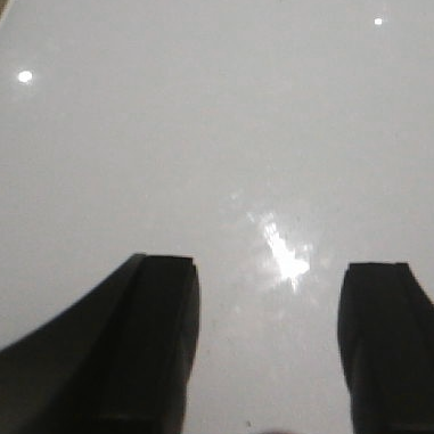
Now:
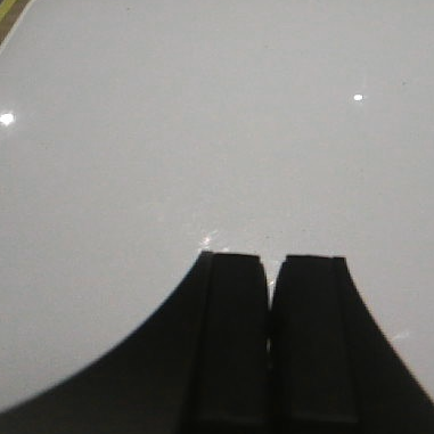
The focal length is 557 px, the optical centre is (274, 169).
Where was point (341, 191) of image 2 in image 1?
[372, 149]
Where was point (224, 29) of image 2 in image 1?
out of view
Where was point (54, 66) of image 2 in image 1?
[55, 39]
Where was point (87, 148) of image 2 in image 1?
[99, 126]
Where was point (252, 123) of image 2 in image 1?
[269, 81]
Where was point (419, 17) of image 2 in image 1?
out of view
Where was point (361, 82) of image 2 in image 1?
[384, 22]
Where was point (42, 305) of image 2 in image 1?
hidden
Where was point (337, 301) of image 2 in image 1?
on the gripper
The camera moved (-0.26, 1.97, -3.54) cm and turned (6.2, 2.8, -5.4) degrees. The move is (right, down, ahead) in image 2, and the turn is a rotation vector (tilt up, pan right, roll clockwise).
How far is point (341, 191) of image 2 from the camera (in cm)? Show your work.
Match in image 1: (372, 149)
Lens distortion: small
Corrected for the turn = (372, 149) rotated by (-6.2, -2.8, 5.4) degrees = (343, 217)
Disparity in y = 217 - 191 = 26 px
Pixels from centre = 217 - 169 = 48 px
Depth = (focal length · move down - pixels from centre · move ahead) / disparity = (557 · 1.97 - 48 · (-3.54)) / 26 = (1097.29 - (-169.92)) / 26 = 1267.21 / 26 = 48.7 cm
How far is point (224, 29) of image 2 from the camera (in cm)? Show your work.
Match in image 1: out of view, so can't triangulate
Estimated depth ≈ 70.6 cm
